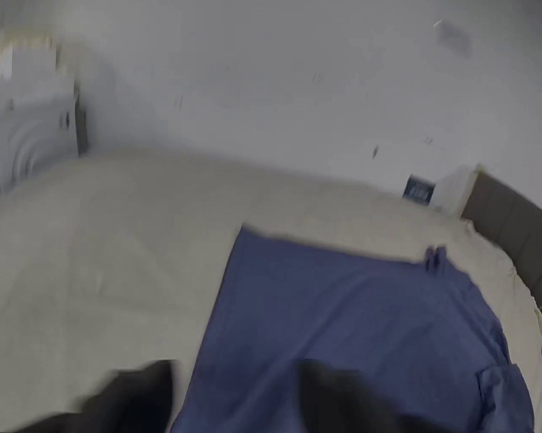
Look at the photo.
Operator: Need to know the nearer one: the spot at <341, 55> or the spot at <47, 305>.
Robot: spot at <47, 305>
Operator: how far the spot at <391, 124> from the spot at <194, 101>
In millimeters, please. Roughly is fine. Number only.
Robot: 936
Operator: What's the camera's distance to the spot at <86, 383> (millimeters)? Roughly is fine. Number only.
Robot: 153
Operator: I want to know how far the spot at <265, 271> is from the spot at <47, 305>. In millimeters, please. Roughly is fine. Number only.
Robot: 328
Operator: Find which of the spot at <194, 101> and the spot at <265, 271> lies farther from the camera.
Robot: spot at <194, 101>
